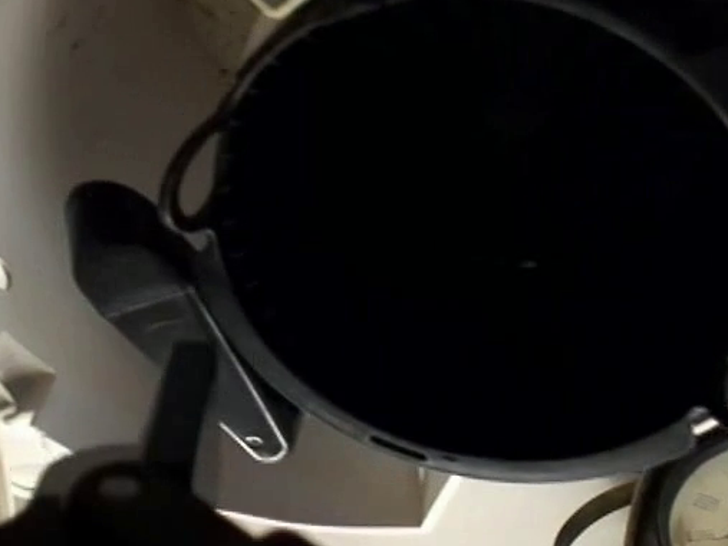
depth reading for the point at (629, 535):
24.2 inches
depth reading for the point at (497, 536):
27.6 inches
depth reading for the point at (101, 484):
4.5 inches
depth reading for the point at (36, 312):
11.2 inches
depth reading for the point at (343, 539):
28.9 inches
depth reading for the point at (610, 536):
24.9 inches
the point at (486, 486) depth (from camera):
28.8 inches
